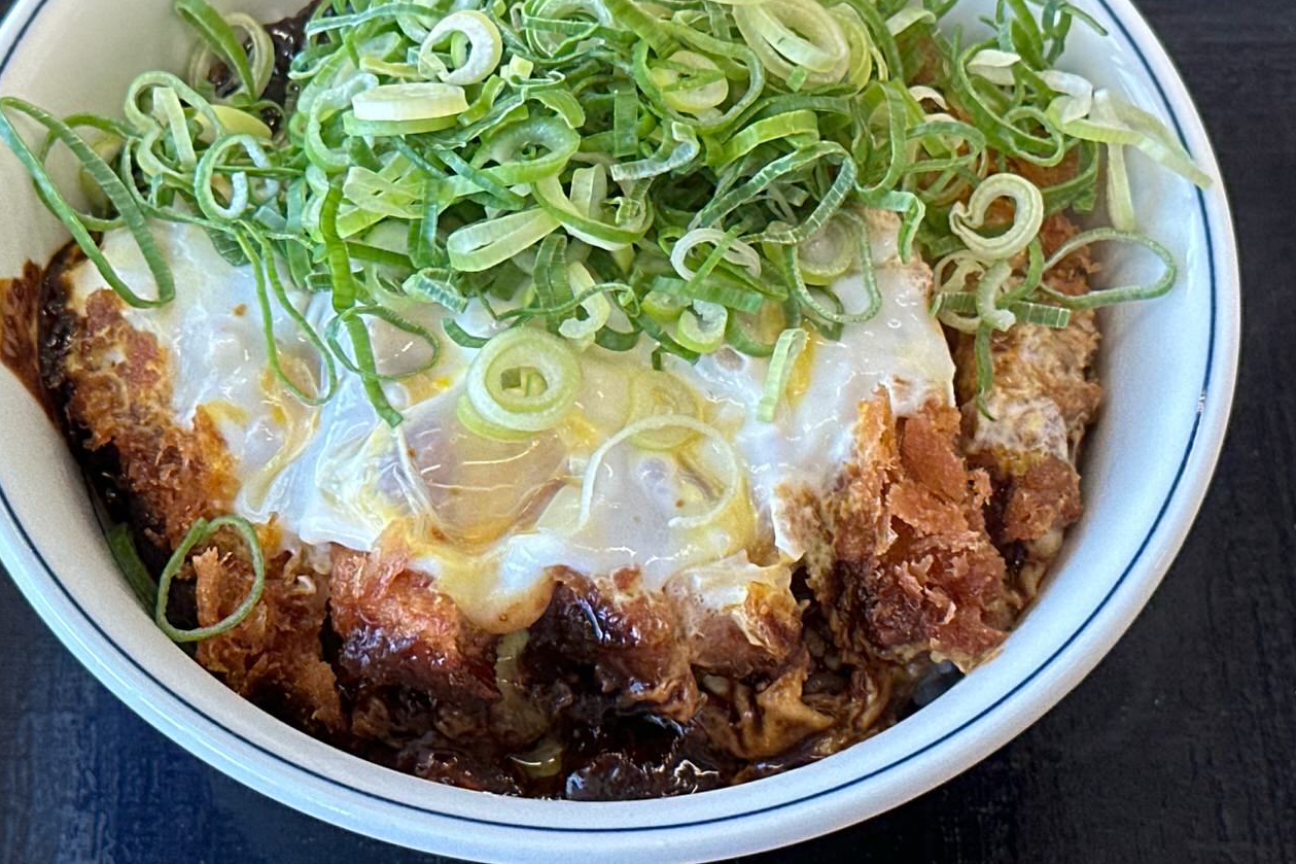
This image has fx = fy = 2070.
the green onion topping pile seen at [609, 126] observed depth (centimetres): 26
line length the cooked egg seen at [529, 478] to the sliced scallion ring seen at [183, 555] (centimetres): 4
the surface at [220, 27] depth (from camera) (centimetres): 29
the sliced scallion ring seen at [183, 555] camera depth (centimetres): 25
